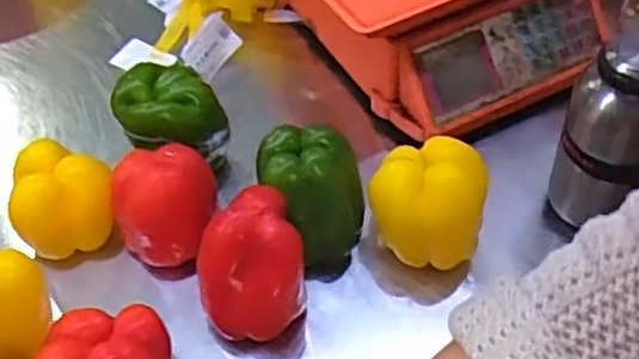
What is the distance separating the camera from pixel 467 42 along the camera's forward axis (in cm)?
68.4

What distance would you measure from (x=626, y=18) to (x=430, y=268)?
33.2 cm

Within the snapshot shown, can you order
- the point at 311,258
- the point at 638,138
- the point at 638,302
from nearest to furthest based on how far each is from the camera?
the point at 638,302
the point at 638,138
the point at 311,258

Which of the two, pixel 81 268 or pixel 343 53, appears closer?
pixel 81 268

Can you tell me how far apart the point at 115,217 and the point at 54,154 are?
0.070 m

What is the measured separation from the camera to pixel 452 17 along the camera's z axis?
668mm

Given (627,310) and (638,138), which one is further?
(638,138)

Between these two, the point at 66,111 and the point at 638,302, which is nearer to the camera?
the point at 638,302

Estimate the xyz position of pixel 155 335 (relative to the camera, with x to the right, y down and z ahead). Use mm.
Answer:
(-110, 105, 519)

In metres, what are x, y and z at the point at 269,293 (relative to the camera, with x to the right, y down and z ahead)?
(-0.035, 0.080, 0.539)

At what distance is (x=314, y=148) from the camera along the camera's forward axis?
57.1 centimetres

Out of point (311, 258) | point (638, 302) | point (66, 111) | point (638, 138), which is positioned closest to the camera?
point (638, 302)

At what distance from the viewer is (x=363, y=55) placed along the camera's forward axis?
71.3 centimetres

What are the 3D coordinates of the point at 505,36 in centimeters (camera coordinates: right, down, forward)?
(17.0, -13.1, 70.0)

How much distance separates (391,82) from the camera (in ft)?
2.269

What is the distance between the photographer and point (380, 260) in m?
0.631

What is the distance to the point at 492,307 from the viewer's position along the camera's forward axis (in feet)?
1.099

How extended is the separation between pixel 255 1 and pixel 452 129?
302 millimetres

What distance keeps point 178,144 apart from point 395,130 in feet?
0.702

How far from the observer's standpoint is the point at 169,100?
2.021ft

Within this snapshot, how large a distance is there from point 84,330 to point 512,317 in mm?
311

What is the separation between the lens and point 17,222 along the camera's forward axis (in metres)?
0.621

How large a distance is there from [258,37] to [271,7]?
6.3cm
